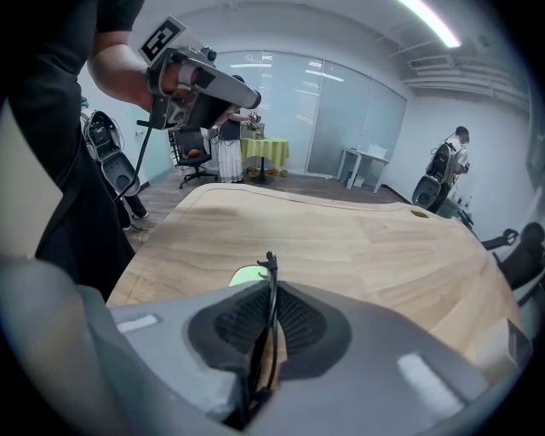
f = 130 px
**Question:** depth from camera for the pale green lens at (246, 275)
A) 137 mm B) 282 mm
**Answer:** A

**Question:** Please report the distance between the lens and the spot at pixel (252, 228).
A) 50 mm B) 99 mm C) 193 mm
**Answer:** C

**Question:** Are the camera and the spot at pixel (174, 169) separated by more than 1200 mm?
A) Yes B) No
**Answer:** A

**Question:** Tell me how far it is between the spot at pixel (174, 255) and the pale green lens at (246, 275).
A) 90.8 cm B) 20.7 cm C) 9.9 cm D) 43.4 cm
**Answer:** C

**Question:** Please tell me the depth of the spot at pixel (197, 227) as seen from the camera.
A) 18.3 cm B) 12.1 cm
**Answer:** A

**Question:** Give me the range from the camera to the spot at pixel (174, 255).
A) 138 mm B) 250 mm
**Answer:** A

